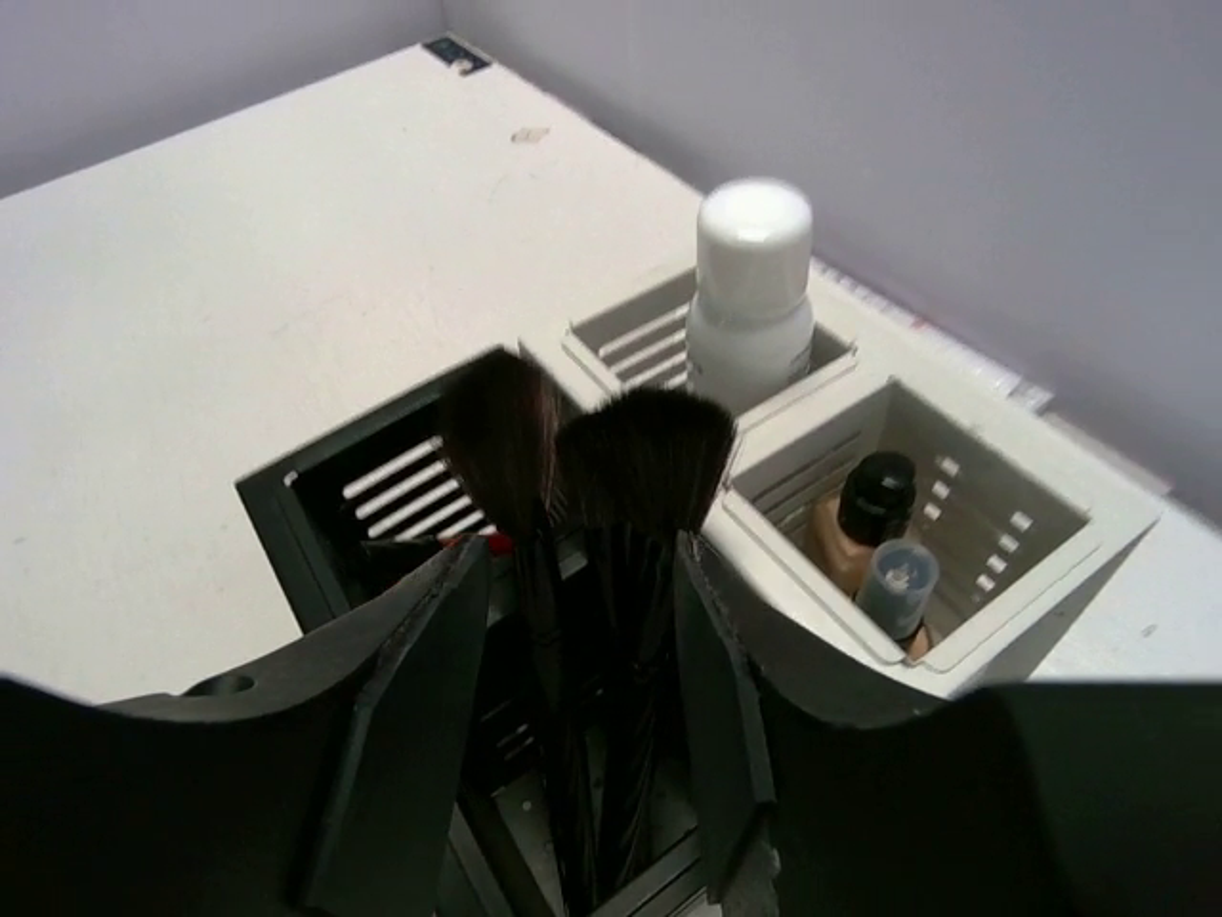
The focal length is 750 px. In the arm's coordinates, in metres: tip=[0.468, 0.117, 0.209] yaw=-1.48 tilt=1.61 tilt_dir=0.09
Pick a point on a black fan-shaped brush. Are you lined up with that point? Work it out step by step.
Black fan-shaped brush: at (642, 459)
Where the gripper would land if lowered vertically: (615, 739)
Offset right in the picture ≈ 0.013 m
Offset up in the picture ≈ 0.042 m
Picture right, in the arm's axes = (cos(yaw), sin(yaw)) = (cos(-1.48), sin(-1.48)) = (0.091, -0.996)
Picture up, in the arm's axes = (-sin(yaw), cos(yaw)) = (0.996, 0.091)
Move = offset right × picture right + offset up × picture up = 0.013 × (0.091, -0.996) + 0.042 × (0.996, 0.091) = (0.043, -0.009) m
Target = tip + move = (0.468, 0.117) + (0.043, -0.009) = (0.511, 0.108) m
Length of the move = √(0.043² + (-0.009)²) = 0.044 m
Lined up (within 0.02 m)? 0.044 ≥ 0.02, so no
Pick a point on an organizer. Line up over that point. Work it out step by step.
Organizer: at (1028, 524)
Where the gripper would land if lowered vertically: (615, 739)
Offset right in the picture ≈ 0.130 m
Offset up in the picture ≈ 0.054 m
Picture right, in the arm's axes = (cos(yaw), sin(yaw)) = (cos(-1.48), sin(-1.48)) = (0.091, -0.996)
Picture up, in the arm's axes = (-sin(yaw), cos(yaw)) = (0.996, 0.091)
Move = offset right × picture right + offset up × picture up = 0.130 × (0.091, -0.996) + 0.054 × (0.996, 0.091) = (0.066, -0.125) m
Target = tip + move = (0.468, 0.117) + (0.066, -0.125) = (0.534, -0.008) m
Length of the move = √(0.066² + (-0.125)²) = 0.141 m
Lined up before moving (within 0.02 m)? 0.141 ≥ 0.02, so no
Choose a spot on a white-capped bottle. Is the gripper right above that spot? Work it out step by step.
White-capped bottle: at (749, 319)
Where the gripper would land if lowered vertically: (615, 739)
Offset right in the picture ≈ 0.048 m
Offset up in the picture ≈ 0.108 m
Picture right, in the arm's axes = (cos(yaw), sin(yaw)) = (cos(-1.48), sin(-1.48)) = (0.091, -0.996)
Picture up, in the arm's axes = (-sin(yaw), cos(yaw)) = (0.996, 0.091)
Move = offset right × picture right + offset up × picture up = 0.048 × (0.091, -0.996) + 0.108 × (0.996, 0.091) = (0.112, -0.038) m
Target = tip + move = (0.468, 0.117) + (0.112, -0.038) = (0.580, 0.079) m
Length of the move = √(0.112² + (-0.038)²) = 0.118 m
Lined up (within 0.02 m)? 0.118 ≥ 0.02, so no
